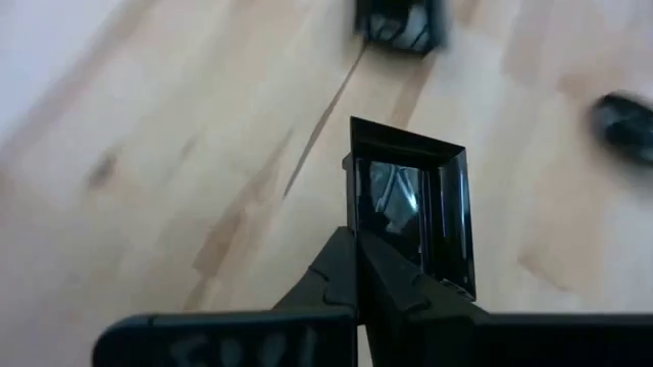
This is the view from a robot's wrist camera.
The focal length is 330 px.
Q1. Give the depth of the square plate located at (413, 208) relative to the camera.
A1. 12.9 centimetres

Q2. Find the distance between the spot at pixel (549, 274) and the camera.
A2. 18.6 centimetres

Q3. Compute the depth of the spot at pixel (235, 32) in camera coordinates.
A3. 19.6 centimetres

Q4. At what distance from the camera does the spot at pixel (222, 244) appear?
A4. 15.9 centimetres

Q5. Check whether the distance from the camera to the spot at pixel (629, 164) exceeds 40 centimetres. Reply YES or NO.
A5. NO

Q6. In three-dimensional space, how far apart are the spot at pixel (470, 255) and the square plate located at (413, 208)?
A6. 2.7 centimetres

